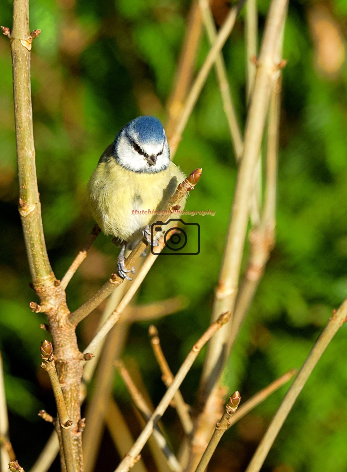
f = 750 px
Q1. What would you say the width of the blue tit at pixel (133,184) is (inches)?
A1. 1.9 in

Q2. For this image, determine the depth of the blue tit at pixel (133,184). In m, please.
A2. 0.384 m

